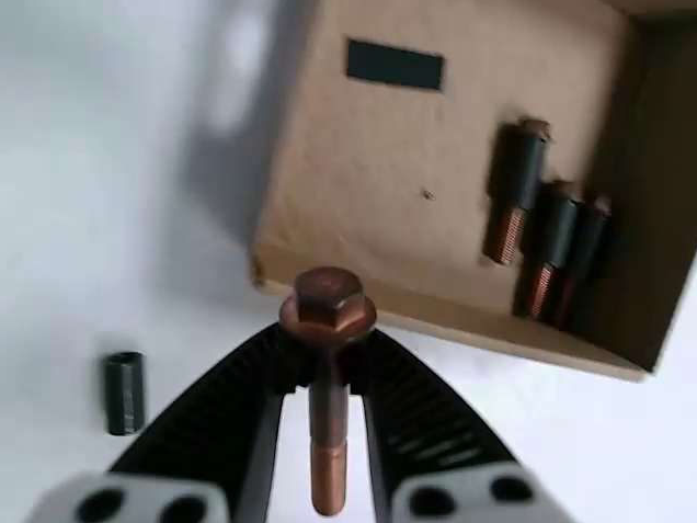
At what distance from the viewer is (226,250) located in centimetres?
24.0

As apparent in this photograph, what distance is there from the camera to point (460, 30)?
252 millimetres

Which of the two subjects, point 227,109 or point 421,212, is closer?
point 227,109

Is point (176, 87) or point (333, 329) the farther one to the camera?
point (176, 87)

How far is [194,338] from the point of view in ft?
0.793

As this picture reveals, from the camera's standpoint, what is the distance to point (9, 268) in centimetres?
21.8

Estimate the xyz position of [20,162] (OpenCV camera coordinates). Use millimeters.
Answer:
(-142, -43, 214)

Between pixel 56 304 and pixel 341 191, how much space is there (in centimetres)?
14.1

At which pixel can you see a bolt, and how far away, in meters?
(327,310), 0.117 meters

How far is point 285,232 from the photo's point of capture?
244mm

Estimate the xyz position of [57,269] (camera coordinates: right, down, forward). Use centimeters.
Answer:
(-13.1, 0.3, 22.3)

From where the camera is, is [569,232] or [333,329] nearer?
[333,329]

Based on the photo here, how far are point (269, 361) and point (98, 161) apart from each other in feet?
0.508

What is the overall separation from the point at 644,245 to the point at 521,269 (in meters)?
0.061

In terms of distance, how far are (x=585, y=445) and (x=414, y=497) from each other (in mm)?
279

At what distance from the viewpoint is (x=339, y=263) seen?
0.252 meters

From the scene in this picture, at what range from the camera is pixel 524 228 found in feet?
0.894

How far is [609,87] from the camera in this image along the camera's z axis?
0.906 feet
